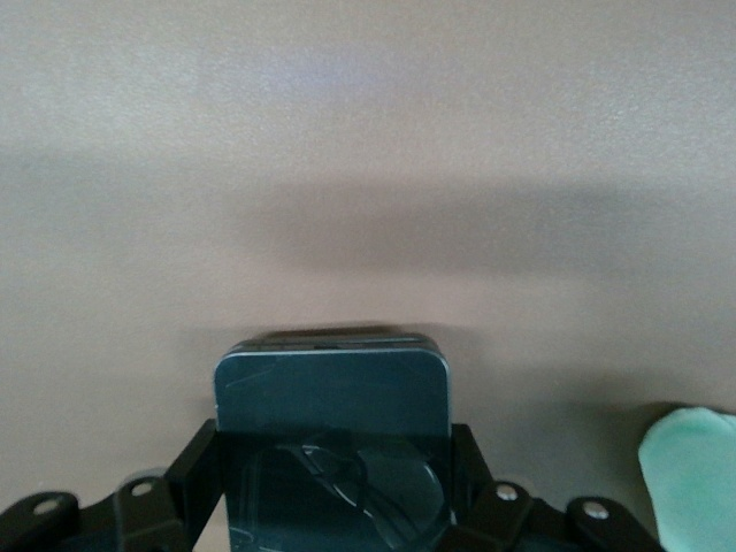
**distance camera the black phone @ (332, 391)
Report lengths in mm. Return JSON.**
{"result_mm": 134}

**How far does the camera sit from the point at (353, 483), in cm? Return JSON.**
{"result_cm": 13.7}

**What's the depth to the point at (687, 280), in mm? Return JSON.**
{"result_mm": 158}

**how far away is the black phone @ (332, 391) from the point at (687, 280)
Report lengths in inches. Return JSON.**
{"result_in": 5.2}

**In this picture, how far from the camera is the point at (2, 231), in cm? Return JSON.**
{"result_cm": 15.2}

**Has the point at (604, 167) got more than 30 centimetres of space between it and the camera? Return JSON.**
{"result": false}

